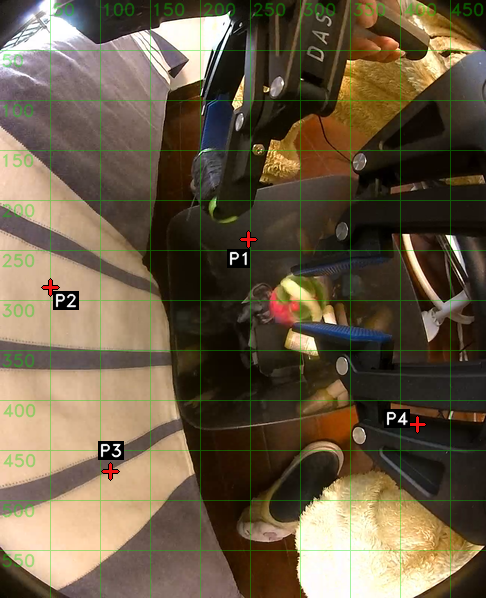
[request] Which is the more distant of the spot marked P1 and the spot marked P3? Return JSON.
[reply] {"result": "spot marked P1"}
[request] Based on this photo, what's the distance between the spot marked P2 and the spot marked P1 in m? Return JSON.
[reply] {"result_m": 0.151}
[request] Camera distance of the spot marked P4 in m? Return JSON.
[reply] {"result_m": 0.046}
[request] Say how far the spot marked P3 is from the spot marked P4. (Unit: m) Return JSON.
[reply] {"result_m": 0.130}
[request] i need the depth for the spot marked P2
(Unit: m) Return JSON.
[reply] {"result_m": 0.076}
